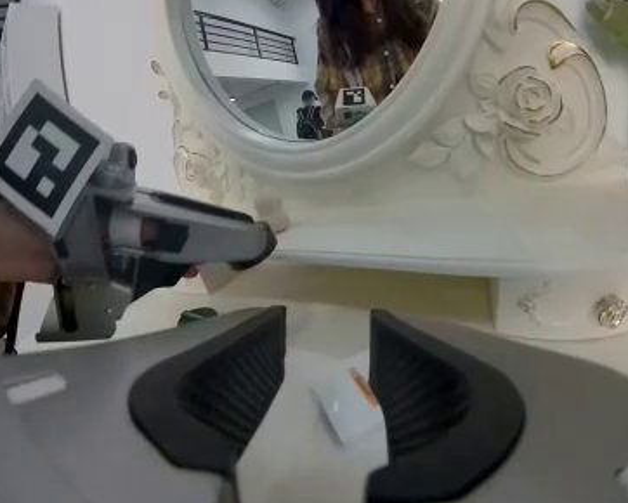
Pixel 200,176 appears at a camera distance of 17.2in.
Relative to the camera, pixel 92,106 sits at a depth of 24.4in.
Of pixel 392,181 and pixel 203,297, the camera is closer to pixel 392,181.
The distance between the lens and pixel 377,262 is 8.6in.
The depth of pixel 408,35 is 22.2in.
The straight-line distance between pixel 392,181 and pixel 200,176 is 13.3in.
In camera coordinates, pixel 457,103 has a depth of 8.4in.
